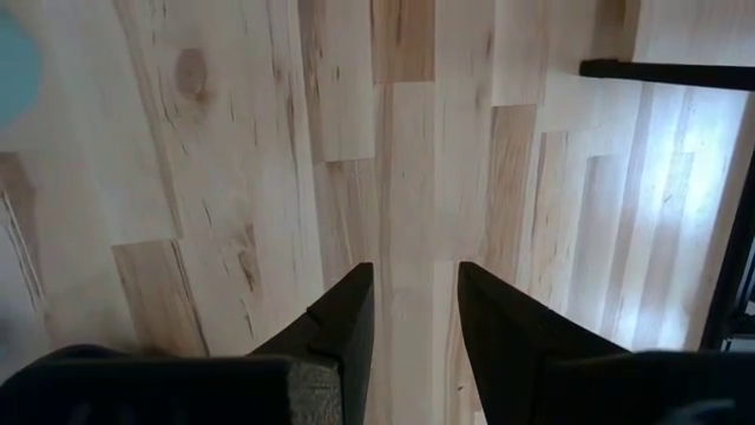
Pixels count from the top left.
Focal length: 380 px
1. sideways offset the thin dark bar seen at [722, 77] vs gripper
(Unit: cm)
The side-to-side move that centers the gripper on the thin dark bar seen at [722, 77] is 15.9 cm to the right.
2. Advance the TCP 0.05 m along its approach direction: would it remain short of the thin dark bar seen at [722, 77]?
Yes
